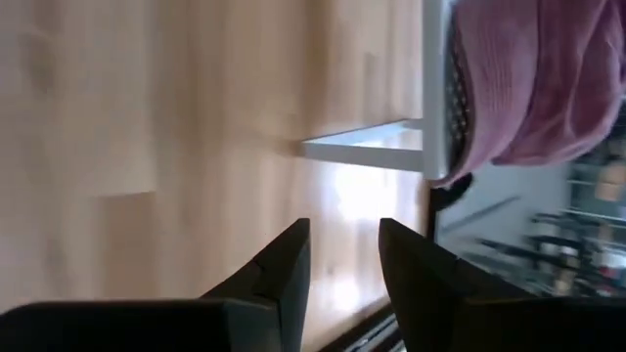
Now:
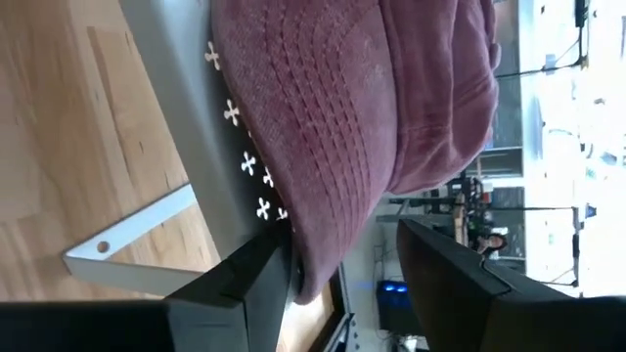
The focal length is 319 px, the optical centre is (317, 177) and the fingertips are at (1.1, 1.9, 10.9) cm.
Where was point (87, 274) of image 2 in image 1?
[319, 154]
